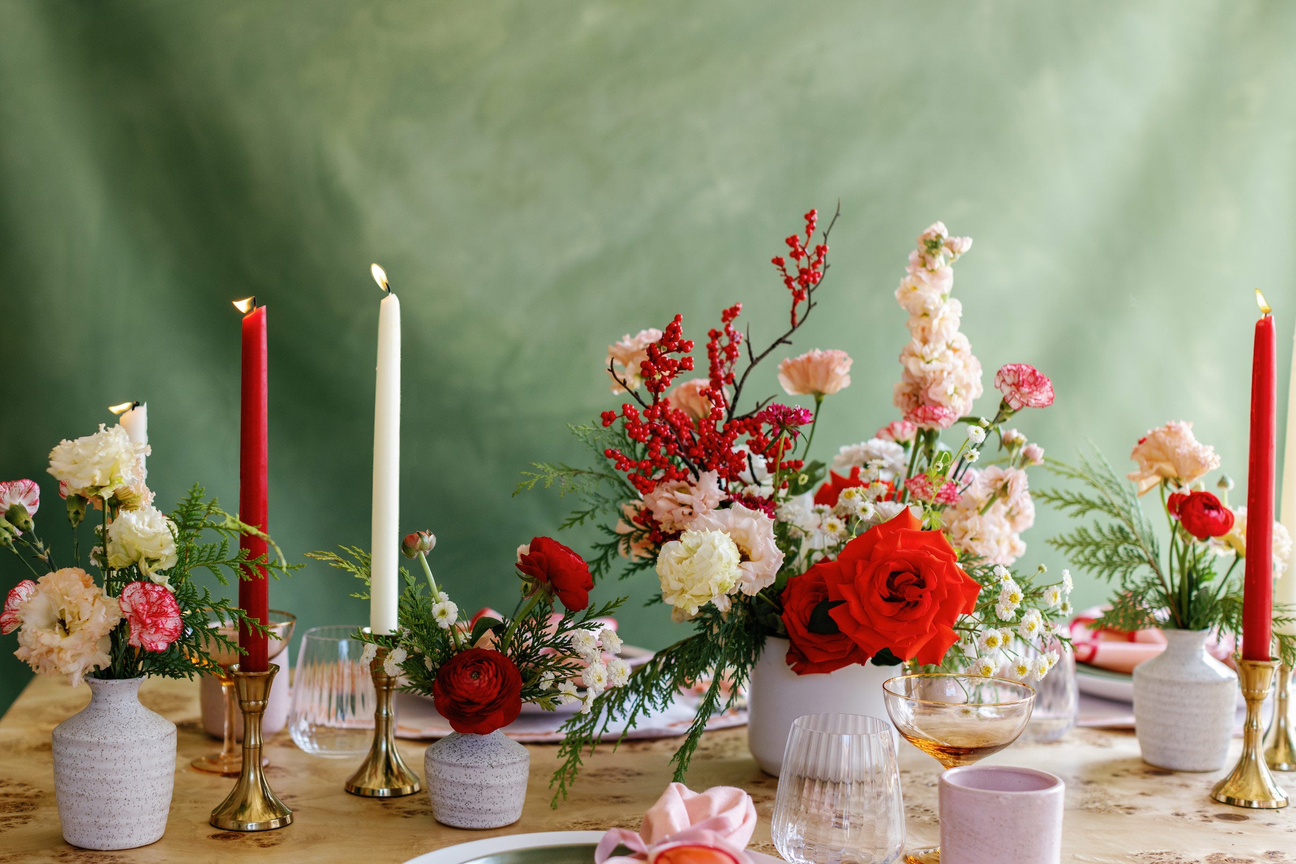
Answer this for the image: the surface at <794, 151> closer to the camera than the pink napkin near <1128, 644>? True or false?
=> False.
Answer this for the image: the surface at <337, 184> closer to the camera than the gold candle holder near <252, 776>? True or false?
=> False.
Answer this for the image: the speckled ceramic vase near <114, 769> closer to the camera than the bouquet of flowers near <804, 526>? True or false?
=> True.
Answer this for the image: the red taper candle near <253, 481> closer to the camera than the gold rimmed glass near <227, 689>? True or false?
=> True.
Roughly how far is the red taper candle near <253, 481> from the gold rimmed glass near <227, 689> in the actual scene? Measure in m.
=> Somewhere around 0.242 m.
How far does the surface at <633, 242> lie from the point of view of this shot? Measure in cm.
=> The depth is 188.8 cm.
